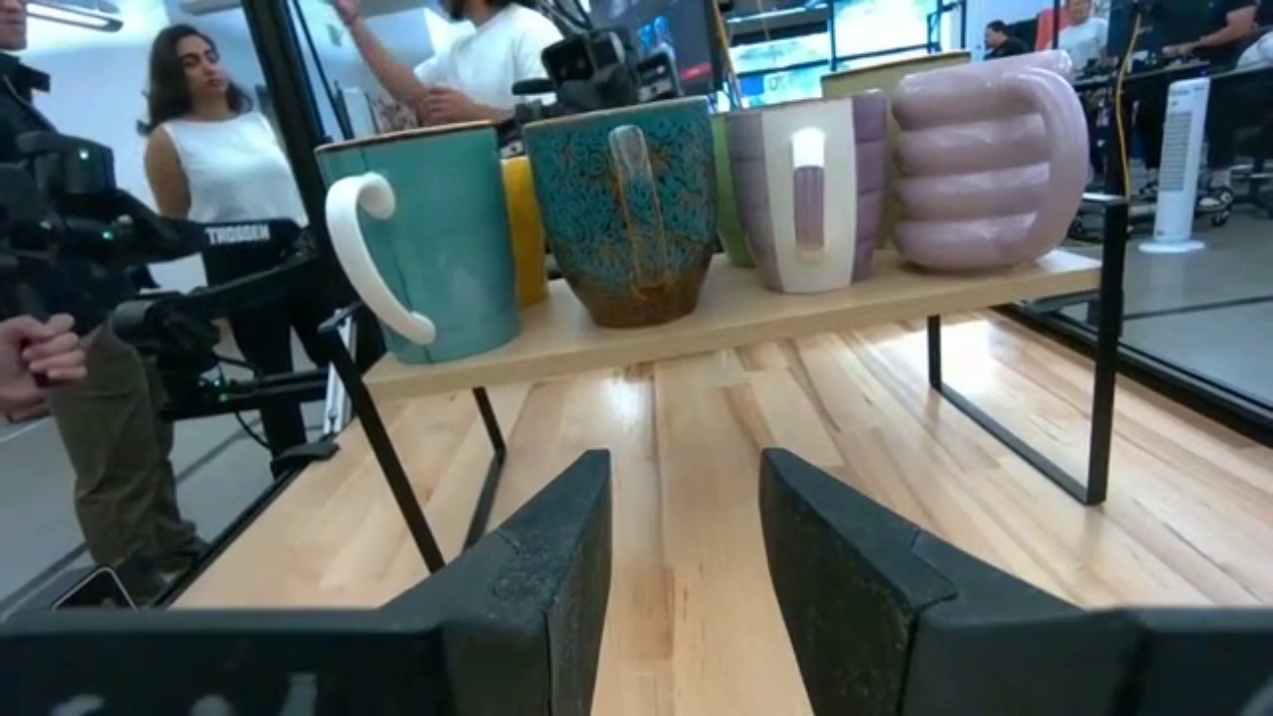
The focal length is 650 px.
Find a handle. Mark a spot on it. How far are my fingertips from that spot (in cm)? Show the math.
Where the fingertips would meet: at (700, 471), depth ≈ 10.9 cm
Handle: at (629, 152), depth ≈ 30.1 cm
Ahead = object depth - fingertip depth = 30.1 - 10.9 = 19.2 cm
Right of the fingertips ≈ -1.4 cm
Down from the fingertips ≈ -11.6 cm
Distance = √(ahead² + right² + down²) = √(19.2² + (-1.4)² + (-11.6)²) = 22.5 cm
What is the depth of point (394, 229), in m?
0.319
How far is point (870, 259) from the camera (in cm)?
37.4
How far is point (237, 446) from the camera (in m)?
3.025
